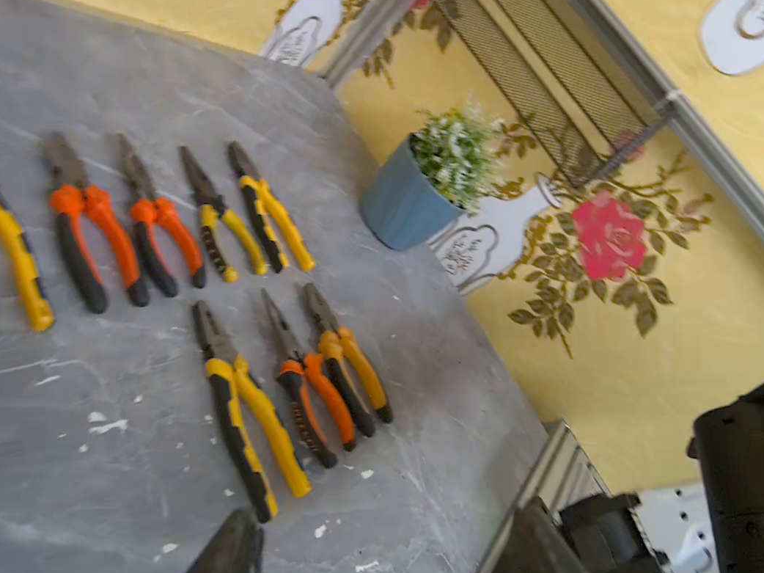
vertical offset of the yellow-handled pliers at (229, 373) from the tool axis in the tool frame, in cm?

down: 17.5 centimetres

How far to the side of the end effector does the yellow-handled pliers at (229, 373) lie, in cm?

left: 12.2 centimetres

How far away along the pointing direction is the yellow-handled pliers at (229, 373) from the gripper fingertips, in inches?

~10.2 inches

